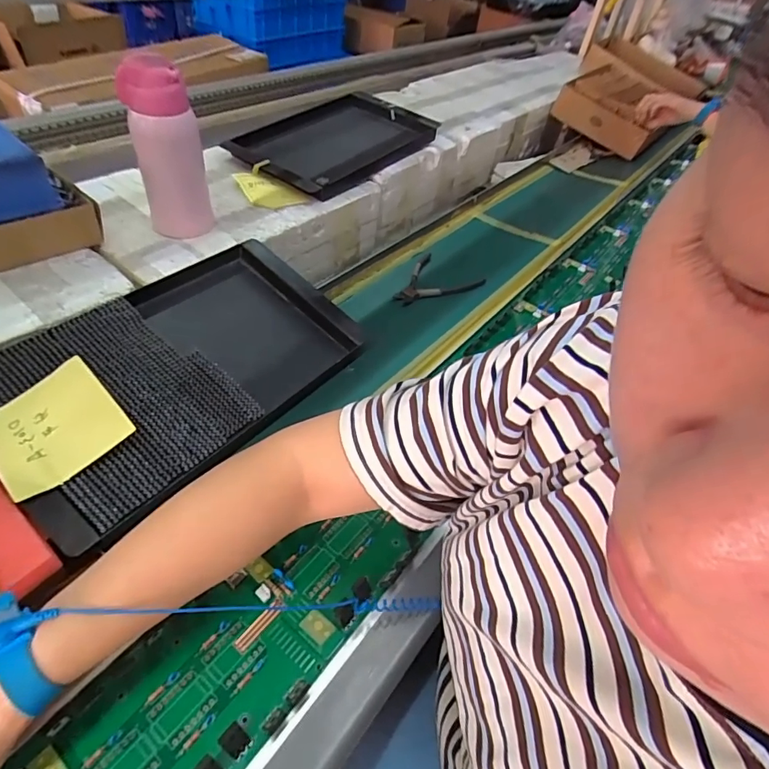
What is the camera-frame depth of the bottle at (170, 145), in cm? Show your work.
Opposite edges: (142, 52), (192, 238)
Real span parallel to the image plane: about 24.2 cm
Span in the image = sqrt((192 - 142)^2 + (238 - 52)^2) = 193 px
Focal length: about 470 px
Depth = focal length * real span / span in the image = 470 * 24.2 / 193 = 58.9 cm
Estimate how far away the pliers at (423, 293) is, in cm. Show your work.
Opposite edges: (392, 300), (485, 279)
Real span parallel to the image plane: about 14.6 cm
Span in the image = sqrt((485 - 392)^2 + (300 - 279)^2) = 95 px
Depth = focal length * real span / span in the image = 470 * 14.6 / 95 = 72.2 cm
